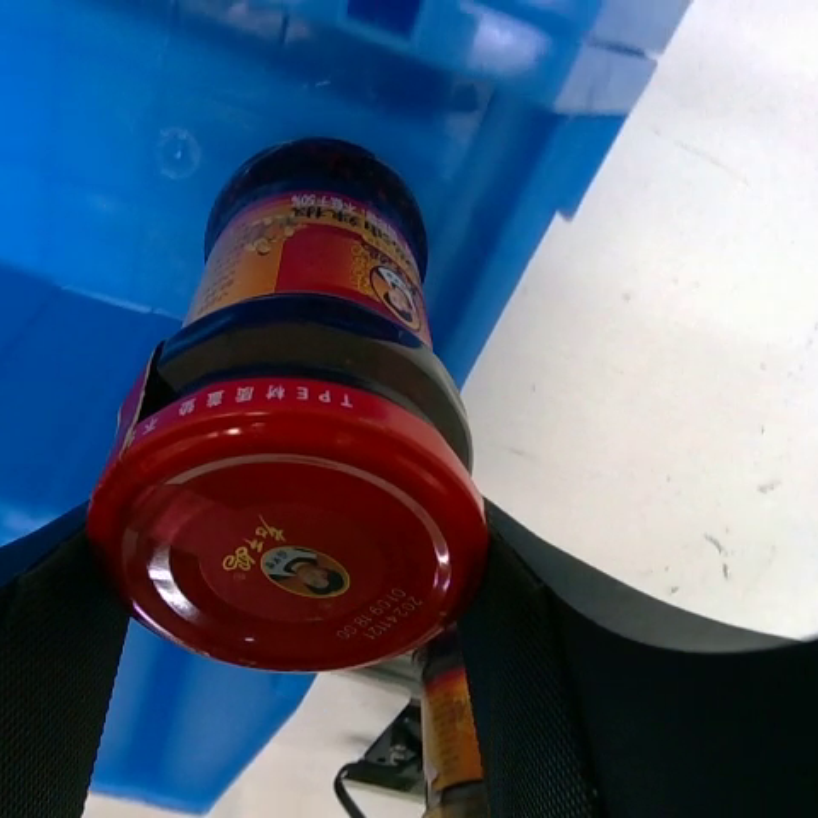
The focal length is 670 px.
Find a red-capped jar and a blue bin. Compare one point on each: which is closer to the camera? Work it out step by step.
Red-capped jar: pixel (287, 520), depth: about 10.2 cm
Blue bin: pixel (4, 171), depth: about 22.9 cm
Compare the depths: 10.2 < 22.9
Closer to the camera: red-capped jar
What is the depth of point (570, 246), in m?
0.24
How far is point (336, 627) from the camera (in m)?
0.12
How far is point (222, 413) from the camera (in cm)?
9.3
